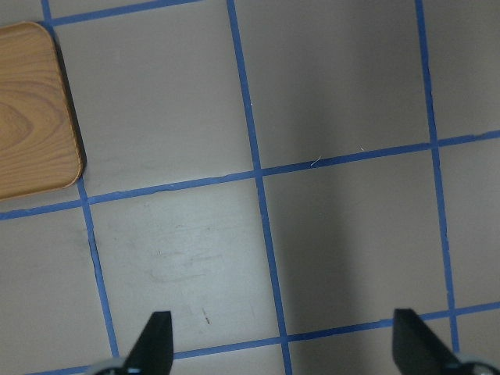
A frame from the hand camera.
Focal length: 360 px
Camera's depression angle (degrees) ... 85 deg
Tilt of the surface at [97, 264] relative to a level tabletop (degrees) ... 0 deg
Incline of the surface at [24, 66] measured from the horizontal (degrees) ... 1 deg
